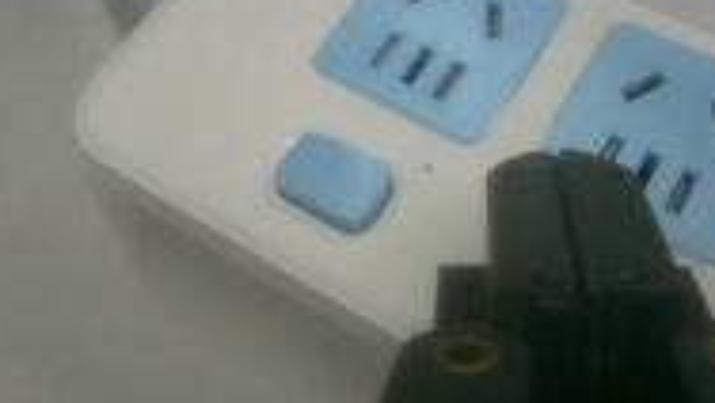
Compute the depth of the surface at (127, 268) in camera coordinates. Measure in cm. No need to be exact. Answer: 17 centimetres.
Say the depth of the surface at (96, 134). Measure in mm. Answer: 147 millimetres.
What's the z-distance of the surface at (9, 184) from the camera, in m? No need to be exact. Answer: 0.18 metres.
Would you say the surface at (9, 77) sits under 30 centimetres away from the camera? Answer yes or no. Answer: Yes.
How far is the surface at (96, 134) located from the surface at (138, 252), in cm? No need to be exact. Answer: 3 centimetres.
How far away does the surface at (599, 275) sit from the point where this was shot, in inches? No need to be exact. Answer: 3 inches.
